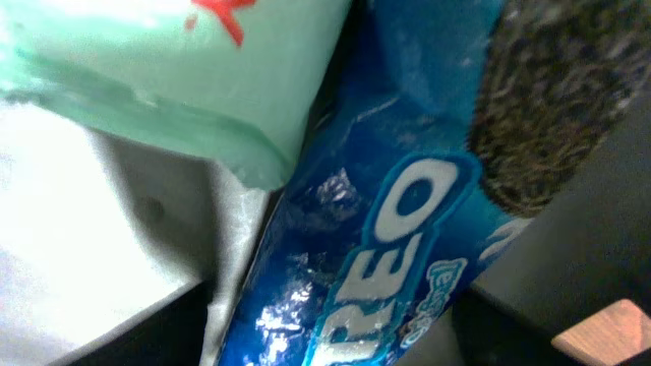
Q1. What's the fingertip-to-target distance if the target is the basket at (70, 224)? A rough figure will do. Spell it out.
A1. Seven centimetres

Q2. To line the hand up with the blue Oreo pack at (355, 244), how far left or right, and how far up or down? A rough figure will do. Spell it out.
A2. Right one centimetre, up four centimetres

